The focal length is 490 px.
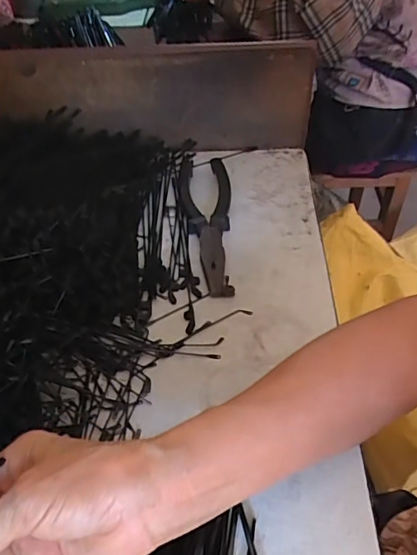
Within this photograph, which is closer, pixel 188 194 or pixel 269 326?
pixel 269 326

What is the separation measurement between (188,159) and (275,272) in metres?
0.198

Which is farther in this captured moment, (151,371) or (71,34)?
(71,34)

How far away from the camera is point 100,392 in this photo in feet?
1.200

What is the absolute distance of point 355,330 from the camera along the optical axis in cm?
31.1

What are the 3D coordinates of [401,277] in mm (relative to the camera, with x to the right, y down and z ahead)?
(301, 1, 754)

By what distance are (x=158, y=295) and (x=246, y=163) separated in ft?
0.713

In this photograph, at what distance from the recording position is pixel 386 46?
87.5 centimetres

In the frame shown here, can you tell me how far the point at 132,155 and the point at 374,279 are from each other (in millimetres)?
394

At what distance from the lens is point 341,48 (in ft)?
2.560

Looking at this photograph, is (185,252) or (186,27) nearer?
(185,252)

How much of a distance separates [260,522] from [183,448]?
0.096 metres

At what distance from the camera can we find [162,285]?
1.428 feet

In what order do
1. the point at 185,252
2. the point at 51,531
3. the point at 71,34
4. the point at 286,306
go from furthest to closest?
the point at 71,34 → the point at 185,252 → the point at 286,306 → the point at 51,531

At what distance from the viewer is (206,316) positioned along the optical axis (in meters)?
0.410

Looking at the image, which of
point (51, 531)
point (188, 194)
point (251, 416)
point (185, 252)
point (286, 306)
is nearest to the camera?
point (51, 531)

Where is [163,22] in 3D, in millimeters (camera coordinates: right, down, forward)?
(-81, -457, 874)

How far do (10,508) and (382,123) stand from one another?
94.6 cm

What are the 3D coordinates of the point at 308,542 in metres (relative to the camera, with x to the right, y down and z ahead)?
(0.060, 0.159, 0.290)

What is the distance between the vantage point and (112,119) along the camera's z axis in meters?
0.565

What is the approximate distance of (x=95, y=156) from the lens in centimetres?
53.1

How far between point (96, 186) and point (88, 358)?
17.5 cm

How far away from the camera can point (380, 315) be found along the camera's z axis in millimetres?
322
